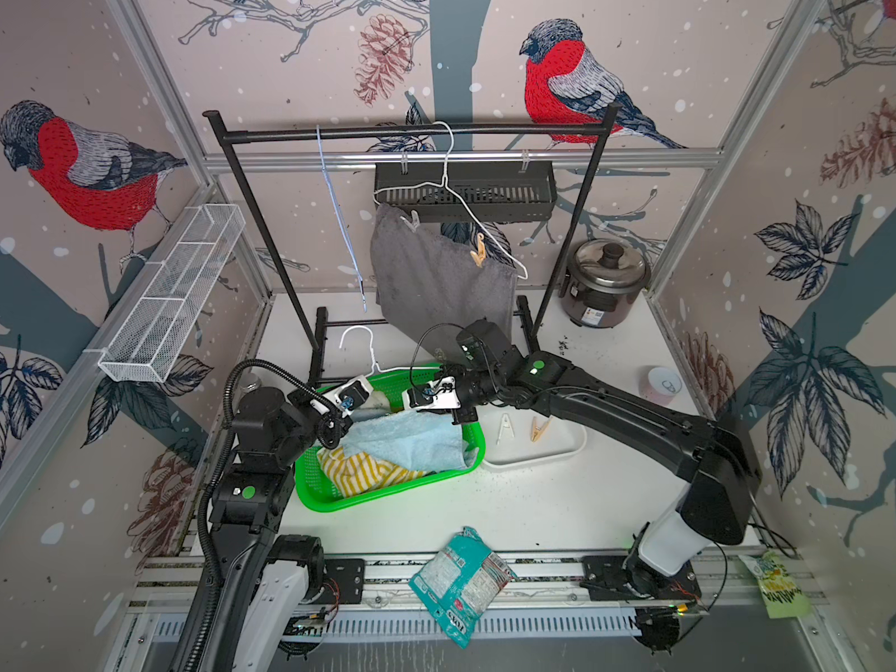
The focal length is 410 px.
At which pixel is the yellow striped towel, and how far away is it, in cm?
(351, 472), 81.8 cm
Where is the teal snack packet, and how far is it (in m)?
(460, 583), 0.717 m
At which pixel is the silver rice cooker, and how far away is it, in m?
(605, 277), 1.005 m
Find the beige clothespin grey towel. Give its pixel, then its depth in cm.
(415, 223), 81.8 cm
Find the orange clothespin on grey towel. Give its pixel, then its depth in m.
(479, 257), 0.755 m
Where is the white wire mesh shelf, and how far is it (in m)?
(144, 342), 0.719 m
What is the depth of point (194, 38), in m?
0.784
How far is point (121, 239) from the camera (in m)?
0.756
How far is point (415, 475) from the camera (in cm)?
83.0
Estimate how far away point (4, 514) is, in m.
0.497
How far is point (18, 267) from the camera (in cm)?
56.5
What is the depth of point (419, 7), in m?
0.763
